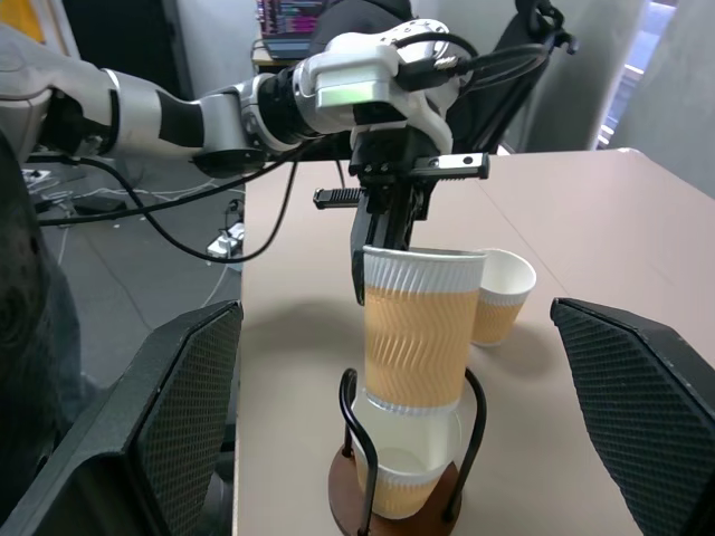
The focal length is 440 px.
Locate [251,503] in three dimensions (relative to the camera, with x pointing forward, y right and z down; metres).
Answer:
(0.326, -0.074, 0.176)

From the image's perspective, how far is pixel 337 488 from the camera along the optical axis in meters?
0.331

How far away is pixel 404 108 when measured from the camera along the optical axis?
26.0 centimetres

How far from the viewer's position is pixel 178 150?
1.225ft

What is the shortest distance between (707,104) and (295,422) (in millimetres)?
1034

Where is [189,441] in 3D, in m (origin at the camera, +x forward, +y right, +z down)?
(0.070, -0.026, 0.028)

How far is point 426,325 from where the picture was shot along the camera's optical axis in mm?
230

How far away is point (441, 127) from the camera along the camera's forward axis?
11.49 inches

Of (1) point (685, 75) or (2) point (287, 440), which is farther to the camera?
(1) point (685, 75)

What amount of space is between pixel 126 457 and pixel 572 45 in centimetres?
115.8

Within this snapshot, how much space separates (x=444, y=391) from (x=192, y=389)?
198 millimetres

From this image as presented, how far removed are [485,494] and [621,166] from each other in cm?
73.4

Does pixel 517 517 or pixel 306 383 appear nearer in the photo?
pixel 517 517

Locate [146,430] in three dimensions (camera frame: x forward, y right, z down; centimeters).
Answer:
(6.0, -2.8, 2.2)

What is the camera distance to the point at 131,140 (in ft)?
1.127

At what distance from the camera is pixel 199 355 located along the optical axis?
0.077 meters

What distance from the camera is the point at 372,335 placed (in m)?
0.247

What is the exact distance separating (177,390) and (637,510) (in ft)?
0.259

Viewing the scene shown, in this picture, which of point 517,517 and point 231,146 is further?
point 231,146

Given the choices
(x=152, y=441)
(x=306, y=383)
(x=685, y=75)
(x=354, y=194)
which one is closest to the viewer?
(x=152, y=441)

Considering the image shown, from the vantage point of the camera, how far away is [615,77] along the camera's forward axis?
3.499ft

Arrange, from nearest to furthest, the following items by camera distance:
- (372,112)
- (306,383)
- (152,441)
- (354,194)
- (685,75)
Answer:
1. (152,441)
2. (372,112)
3. (354,194)
4. (306,383)
5. (685,75)
